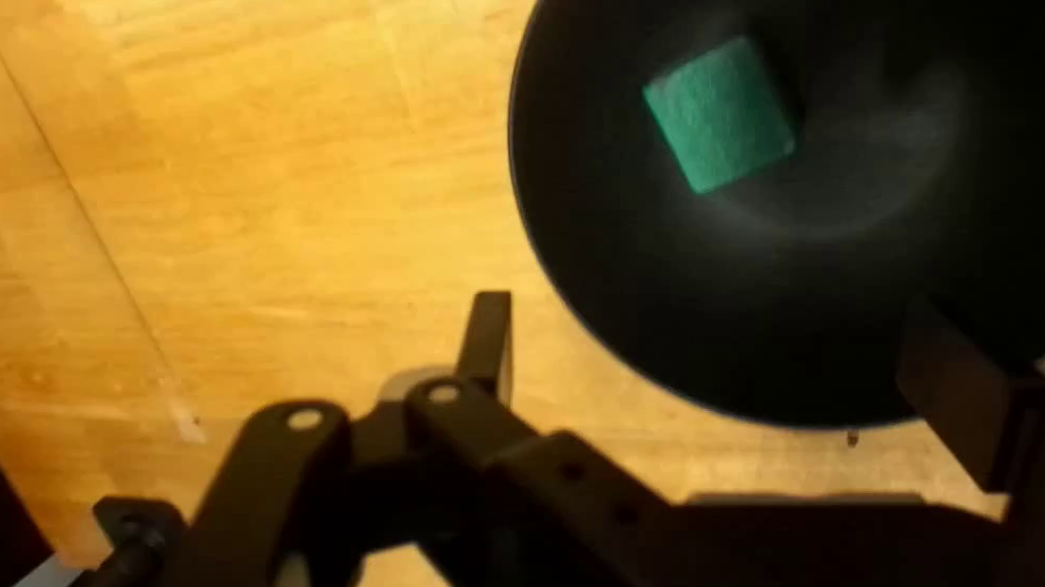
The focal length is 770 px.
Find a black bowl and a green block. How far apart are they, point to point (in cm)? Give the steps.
Black bowl: at (1032, 149), depth ≈ 23.5 cm
Green block: at (720, 115), depth ≈ 26.5 cm
Difference in the image plane ≈ 9.1 cm
Depth difference = 26.5 - 23.5 = 3.0 cm
Total distance = sqrt(difference in the image plane^2 + depth difference^2) = sqrt(9.1^2 + 3.0^2) = 9.6 cm
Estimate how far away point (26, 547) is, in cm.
61.8
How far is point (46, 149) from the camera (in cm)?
42.5
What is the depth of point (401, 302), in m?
0.388
